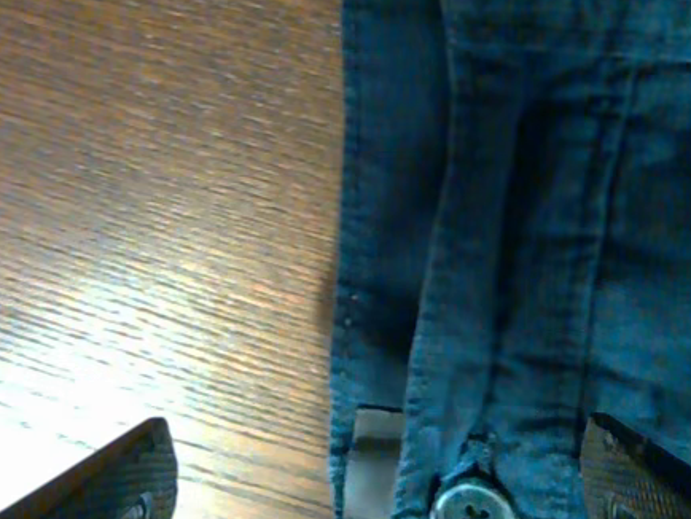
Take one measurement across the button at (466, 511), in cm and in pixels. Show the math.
Actual size ≈ 1.9 cm
Opposite edges: (430, 511), (513, 511)
Apparent size = 513 − 430 = 83 px
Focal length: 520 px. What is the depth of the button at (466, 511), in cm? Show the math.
Distance from the camera = focal length × actual size ÷ apparent size = 520 × 1.9 ÷ 83 = 11.9 cm
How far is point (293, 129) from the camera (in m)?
0.104
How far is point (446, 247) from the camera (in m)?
0.107
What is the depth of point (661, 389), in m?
0.110
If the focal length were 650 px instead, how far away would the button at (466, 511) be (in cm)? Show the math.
Distance from the camera = focal length × actual size ÷ apparent size = 650 × 1.9 ÷ 83 = 14.9 cm
